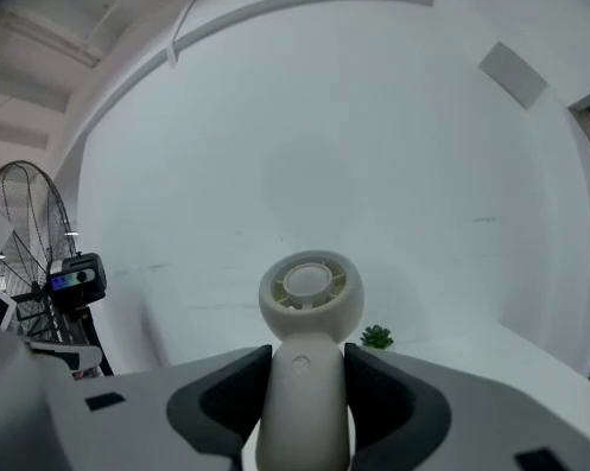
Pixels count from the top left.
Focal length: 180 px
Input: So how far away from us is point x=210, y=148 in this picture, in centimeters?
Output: Close to 51.7 centimeters.
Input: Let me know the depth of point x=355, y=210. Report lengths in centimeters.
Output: The camera is 41.0 centimeters from point x=355, y=210.
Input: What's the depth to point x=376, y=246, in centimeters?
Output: Roughly 39.3 centimeters from the viewpoint.
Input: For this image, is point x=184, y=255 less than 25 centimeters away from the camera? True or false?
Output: False.
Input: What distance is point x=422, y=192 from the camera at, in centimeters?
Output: About 37.3 centimeters.
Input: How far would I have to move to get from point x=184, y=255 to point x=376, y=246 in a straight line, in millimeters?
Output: Roughly 555 millimeters.
